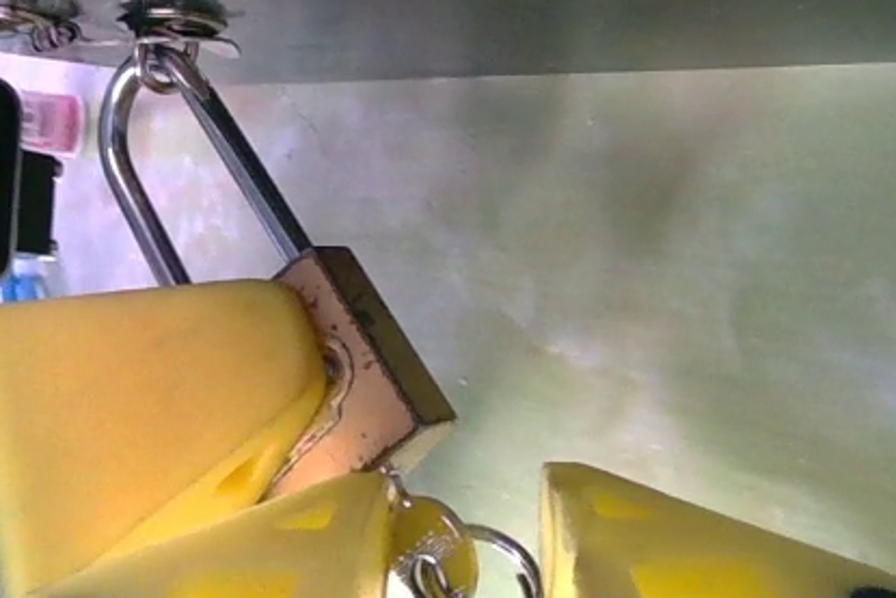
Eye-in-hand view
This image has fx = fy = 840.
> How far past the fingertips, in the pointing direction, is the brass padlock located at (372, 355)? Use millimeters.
Around 6 mm to go.
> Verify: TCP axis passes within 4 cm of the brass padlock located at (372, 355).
Yep.
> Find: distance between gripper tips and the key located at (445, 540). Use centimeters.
The gap is 0.4 cm.
